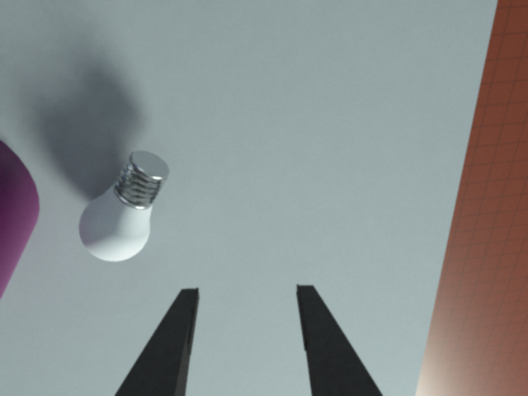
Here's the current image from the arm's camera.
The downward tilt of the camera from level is 55 deg.
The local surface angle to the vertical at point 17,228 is 0 deg.
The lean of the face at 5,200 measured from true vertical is 0 deg.
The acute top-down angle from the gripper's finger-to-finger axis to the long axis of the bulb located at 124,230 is 57 deg.
